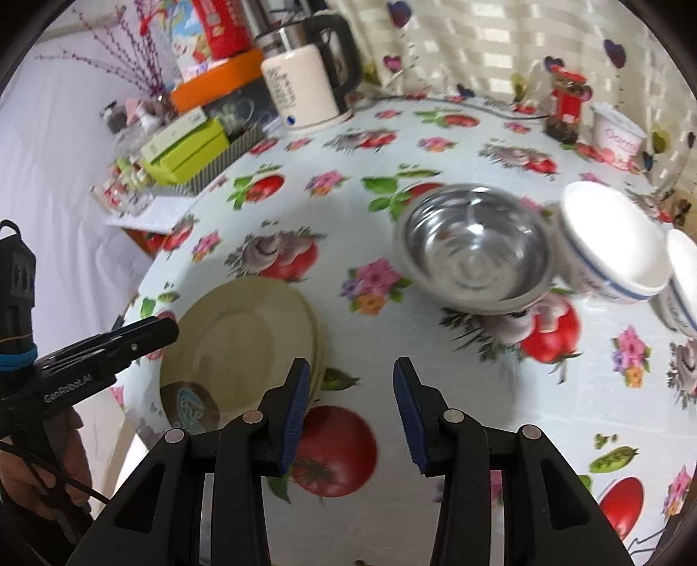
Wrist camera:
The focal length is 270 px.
Which sits in front relative to the camera, pixel (260, 449) or pixel (173, 363)?
Answer: Pixel (260, 449)
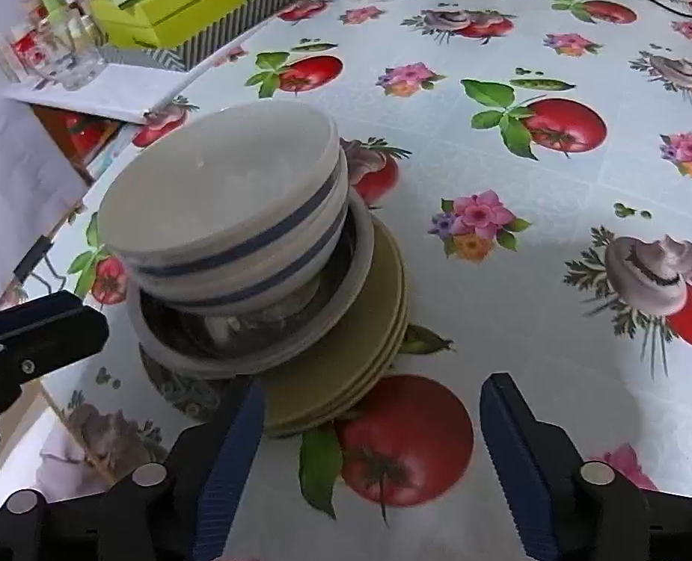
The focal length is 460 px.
Which sits in front relative to the camera, pixel (169, 484) or pixel (670, 214)?
Answer: Pixel (169, 484)
